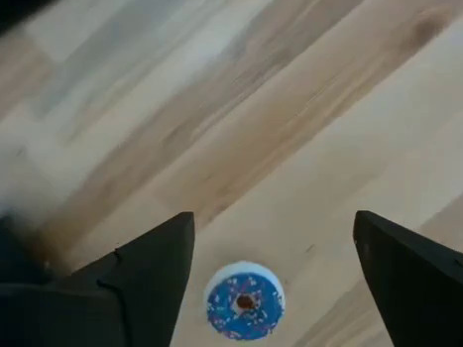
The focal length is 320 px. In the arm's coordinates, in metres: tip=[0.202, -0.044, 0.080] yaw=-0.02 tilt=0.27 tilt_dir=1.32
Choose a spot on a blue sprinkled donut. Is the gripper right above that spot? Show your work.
Blue sprinkled donut: pixel (244, 291)
Where the gripper would land: (253, 187)
Error right in the image ≈ -0.007 m
Error up in the image ≈ -0.069 m
Image right, in the arm's axes = (cos(yaw), sin(yaw)) = (cos(-0.02), sin(-0.02)) = (1.000, -0.020)
Image up, in the arm's axes = (-sin(yaw), cos(yaw)) = (0.020, 1.000)
Move = error right × image right + error up × image up = -0.007 × (1.000, -0.020) + (-0.069) × (0.020, 1.000) = (-0.008, -0.069) m
Target = tip + move = (0.202, -0.044) + (-0.008, -0.069) = (0.194, -0.113) m
Distance to move = √((-0.008)² + (-0.069)²) = 0.069 m
Lined up (within 0.02 m)? 0.069 ≥ 0.02, so no
